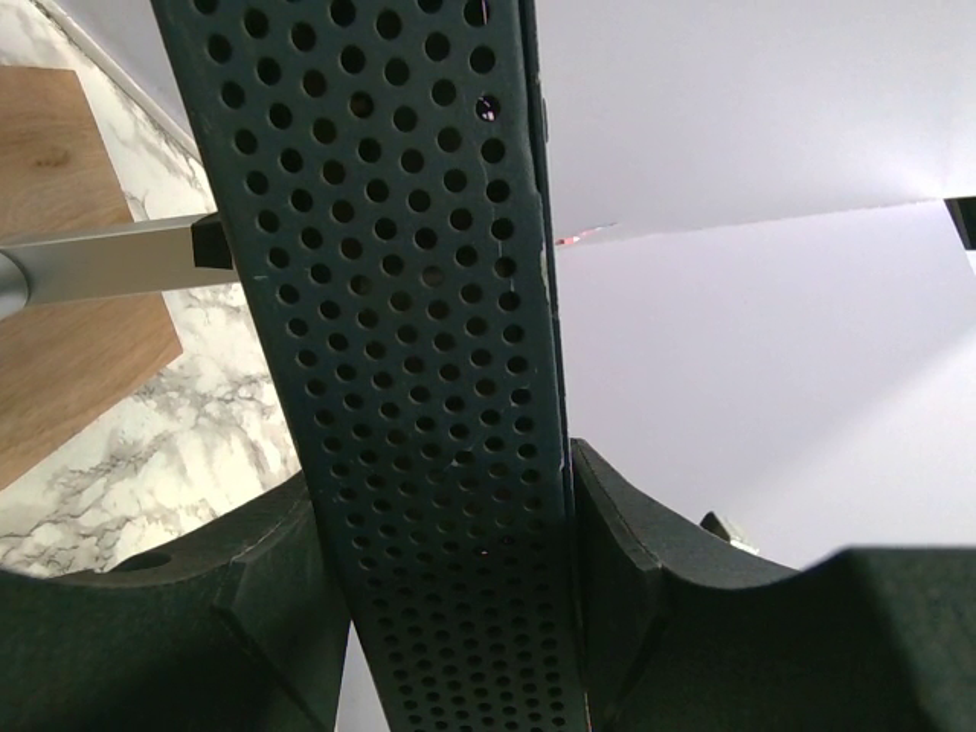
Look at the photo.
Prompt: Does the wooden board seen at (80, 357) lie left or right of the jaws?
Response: left

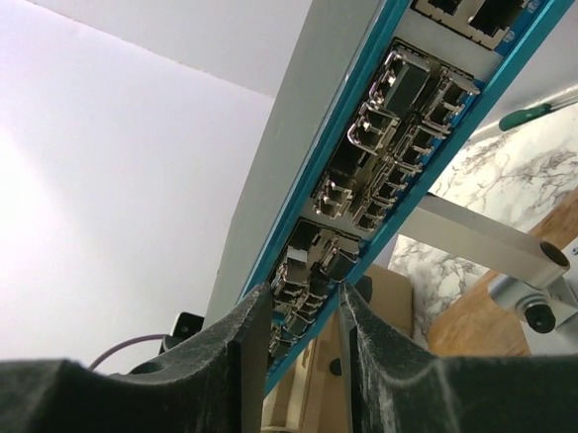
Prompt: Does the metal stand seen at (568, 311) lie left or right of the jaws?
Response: right

